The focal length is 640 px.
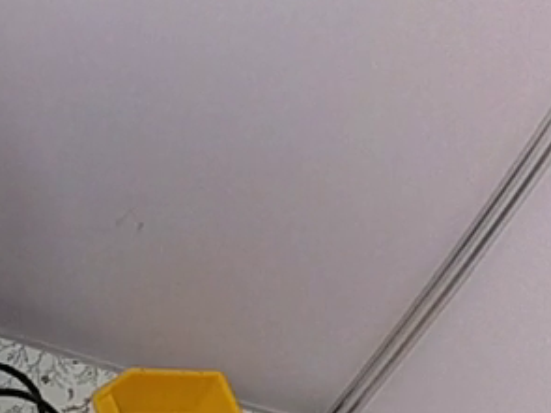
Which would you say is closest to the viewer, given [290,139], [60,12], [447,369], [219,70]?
[60,12]

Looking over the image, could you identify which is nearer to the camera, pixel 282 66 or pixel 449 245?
pixel 282 66

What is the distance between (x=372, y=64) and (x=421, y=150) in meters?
0.140

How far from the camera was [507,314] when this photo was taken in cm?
79.6

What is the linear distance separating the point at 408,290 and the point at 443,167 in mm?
206

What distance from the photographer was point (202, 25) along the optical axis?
0.716 metres

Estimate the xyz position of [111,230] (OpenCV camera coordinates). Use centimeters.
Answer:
(-21.8, 3.0, 82.6)

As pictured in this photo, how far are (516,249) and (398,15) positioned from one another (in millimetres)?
349

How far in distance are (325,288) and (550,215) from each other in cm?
33.6

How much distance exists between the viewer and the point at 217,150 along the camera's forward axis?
0.793 meters

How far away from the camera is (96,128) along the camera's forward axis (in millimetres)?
756

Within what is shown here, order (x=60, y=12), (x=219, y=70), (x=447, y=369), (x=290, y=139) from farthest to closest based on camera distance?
(x=447, y=369) → (x=290, y=139) → (x=219, y=70) → (x=60, y=12)

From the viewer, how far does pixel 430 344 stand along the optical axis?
915 mm

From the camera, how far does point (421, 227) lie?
0.890m

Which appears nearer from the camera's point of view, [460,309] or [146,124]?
[146,124]

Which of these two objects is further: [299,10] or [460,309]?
[460,309]

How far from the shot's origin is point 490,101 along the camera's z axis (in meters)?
0.807

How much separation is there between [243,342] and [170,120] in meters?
0.371

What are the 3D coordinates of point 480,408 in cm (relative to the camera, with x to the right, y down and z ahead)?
(26.9, 25.4, 76.6)

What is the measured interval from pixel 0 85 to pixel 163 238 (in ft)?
0.965

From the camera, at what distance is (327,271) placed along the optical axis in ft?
2.974

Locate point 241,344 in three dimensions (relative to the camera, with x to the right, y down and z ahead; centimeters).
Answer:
(-5.1, 21.0, 95.2)

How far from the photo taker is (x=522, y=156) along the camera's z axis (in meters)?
0.847
